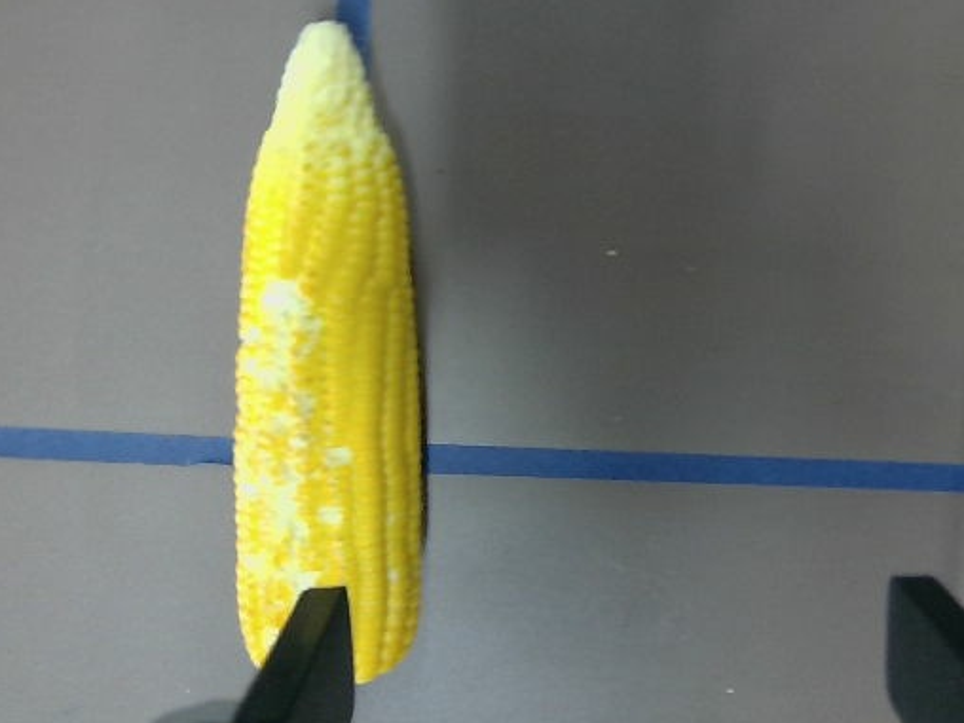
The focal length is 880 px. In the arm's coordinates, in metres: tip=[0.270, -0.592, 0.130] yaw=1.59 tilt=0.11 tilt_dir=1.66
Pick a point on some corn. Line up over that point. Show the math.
Corn: at (325, 363)
Going straight down, the gripper lands at: (543, 420)
Error right in the picture ≈ -0.061 m
Error up in the picture ≈ 0.031 m
Picture right, in the arm's axes = (cos(yaw), sin(yaw)) = (cos(1.59), sin(1.59)) = (-0.019, 1.000)
Picture up, in the arm's axes = (-sin(yaw), cos(yaw)) = (-1.000, -0.019)
Move = error right × picture right + error up × picture up = -0.061 × (-0.019, 1.000) + 0.031 × (-1.000, -0.019) = (-0.030, -0.062) m
New position = tip + move = (0.270, -0.592) + (-0.030, -0.062) = (0.240, -0.654) m
Length of the move = √((-0.030)² + (-0.062)²) = 0.069 m
Already lined up (within 0.02 m)? 0.069 ≥ 0.02, so no
